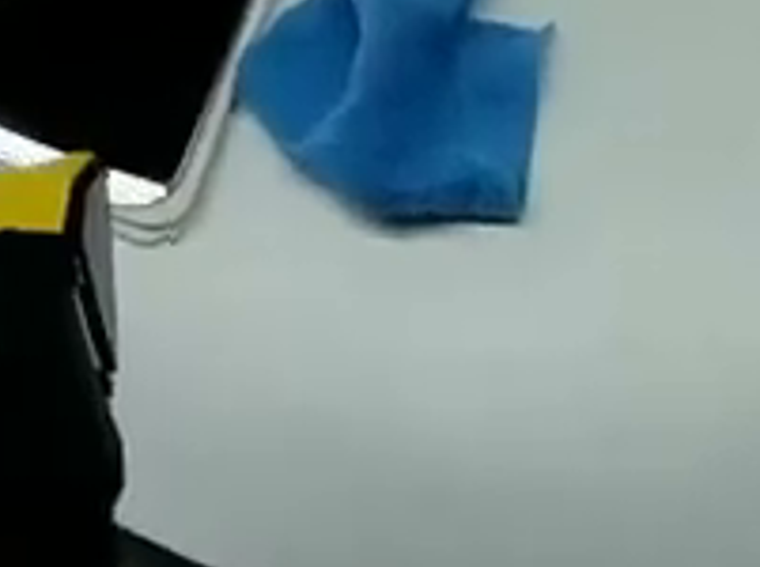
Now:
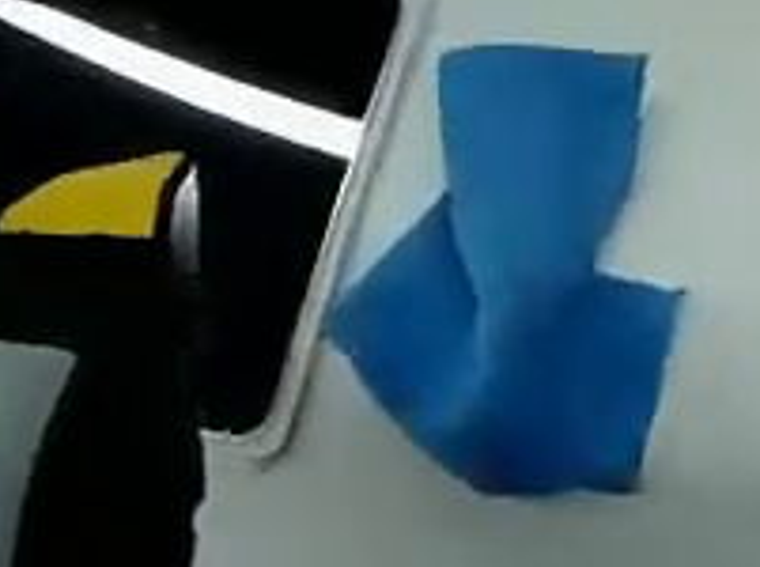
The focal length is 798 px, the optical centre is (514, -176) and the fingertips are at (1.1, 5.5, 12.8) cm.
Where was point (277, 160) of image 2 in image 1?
out of view
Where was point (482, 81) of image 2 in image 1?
out of view
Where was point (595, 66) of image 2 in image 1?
out of view
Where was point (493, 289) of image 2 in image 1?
[373, 26]
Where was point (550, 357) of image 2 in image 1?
[428, 87]
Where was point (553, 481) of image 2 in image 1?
[437, 206]
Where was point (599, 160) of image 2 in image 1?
out of view
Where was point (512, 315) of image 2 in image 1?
[389, 46]
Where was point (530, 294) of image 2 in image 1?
[406, 28]
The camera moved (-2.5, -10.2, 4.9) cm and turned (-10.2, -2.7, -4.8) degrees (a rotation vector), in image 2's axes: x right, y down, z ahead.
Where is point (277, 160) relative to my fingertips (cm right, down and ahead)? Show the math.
In image 1: out of view, so can't triangulate
Depth by eye: about 21.2 cm
Right of the camera: about -6.9 cm
Down from the camera: about 9.9 cm
Offset = (right, down, depth) - fingertips = (-6.9, 9.9, 21.2) - (1.1, 5.5, 12.8) = (-8.0, 4.4, 8.4) cm
Between the fingers? no
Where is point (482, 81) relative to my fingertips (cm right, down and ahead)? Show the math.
In image 1: out of view, so can't triangulate
Depth by eye: about 19.9 cm
Right of the camera: about -0.8 cm
Down from the camera: about 6.7 cm
Offset = (right, down, depth) - fingertips = (-0.8, 6.7, 19.9) - (1.1, 5.5, 12.8) = (-1.9, 1.2, 7.1) cm
Between the fingers? no
